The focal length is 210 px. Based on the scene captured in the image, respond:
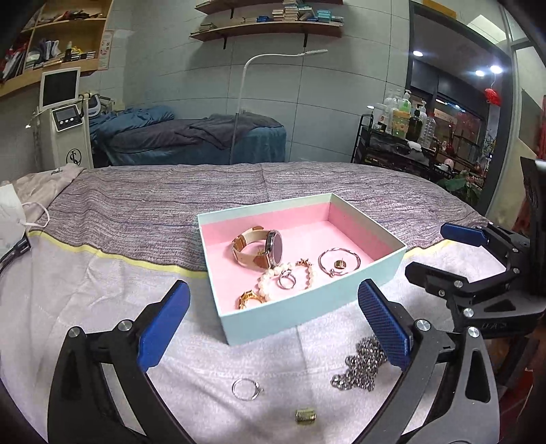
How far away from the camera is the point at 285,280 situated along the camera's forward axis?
0.22m

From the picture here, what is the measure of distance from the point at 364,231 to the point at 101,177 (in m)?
0.61

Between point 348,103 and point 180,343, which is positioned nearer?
point 180,343

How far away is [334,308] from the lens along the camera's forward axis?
0.599ft

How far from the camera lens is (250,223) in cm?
27.3

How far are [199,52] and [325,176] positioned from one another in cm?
182.3

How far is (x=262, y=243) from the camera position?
27.5cm

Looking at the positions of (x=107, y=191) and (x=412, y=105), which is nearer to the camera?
(x=107, y=191)

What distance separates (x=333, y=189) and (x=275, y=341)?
1.096ft

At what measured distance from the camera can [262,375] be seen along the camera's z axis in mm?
128

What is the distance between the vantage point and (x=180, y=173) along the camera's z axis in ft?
1.56

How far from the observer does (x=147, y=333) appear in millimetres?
60

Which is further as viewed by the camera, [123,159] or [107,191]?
[123,159]

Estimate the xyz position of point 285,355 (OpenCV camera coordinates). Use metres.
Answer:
(0.011, 0.109, 0.145)

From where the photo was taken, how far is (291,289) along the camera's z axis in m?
0.21

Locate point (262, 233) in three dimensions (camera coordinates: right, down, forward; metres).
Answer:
(-0.012, 0.016, 0.265)

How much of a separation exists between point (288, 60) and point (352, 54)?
0.46m

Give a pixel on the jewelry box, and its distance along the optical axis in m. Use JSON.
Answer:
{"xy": [307, 309], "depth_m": 0.161}
